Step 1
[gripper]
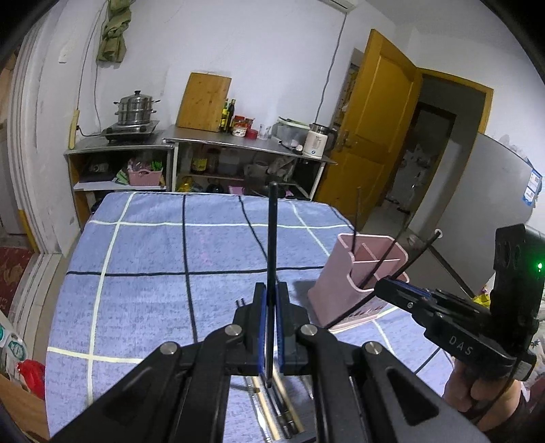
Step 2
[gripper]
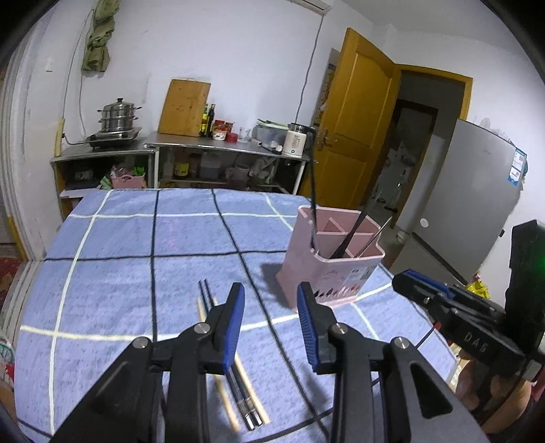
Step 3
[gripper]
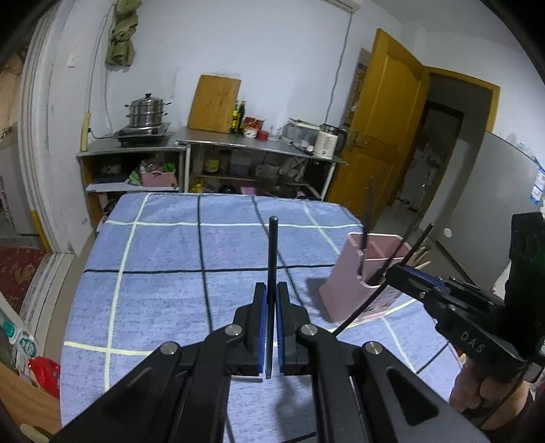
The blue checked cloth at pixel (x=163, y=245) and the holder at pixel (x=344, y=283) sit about 0.4m from each other.
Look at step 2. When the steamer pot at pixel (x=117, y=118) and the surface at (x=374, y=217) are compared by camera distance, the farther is the surface at (x=374, y=217).
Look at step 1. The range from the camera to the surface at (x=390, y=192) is 3.2m.
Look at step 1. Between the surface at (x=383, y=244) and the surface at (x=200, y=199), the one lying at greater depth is the surface at (x=200, y=199).
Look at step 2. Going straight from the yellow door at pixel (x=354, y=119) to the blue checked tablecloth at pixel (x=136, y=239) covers 1.8m.
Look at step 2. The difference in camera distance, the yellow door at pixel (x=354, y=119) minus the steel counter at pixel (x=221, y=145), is 0.2m.
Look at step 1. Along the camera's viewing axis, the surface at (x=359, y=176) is 1.7m out.
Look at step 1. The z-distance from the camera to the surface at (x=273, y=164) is 1.6m.
